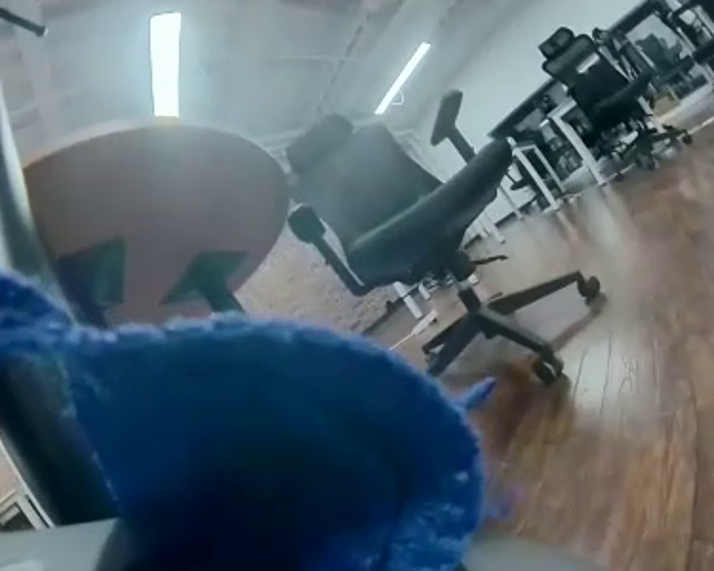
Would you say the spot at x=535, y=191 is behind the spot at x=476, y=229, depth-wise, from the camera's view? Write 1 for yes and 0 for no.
0
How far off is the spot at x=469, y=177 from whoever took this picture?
around 0.67 metres
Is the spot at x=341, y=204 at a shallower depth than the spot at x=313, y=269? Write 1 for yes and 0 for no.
1
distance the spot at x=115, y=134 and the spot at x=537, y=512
around 0.78 metres
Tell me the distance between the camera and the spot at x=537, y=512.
around 0.34 metres
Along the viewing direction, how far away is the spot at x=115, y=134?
around 0.25 metres
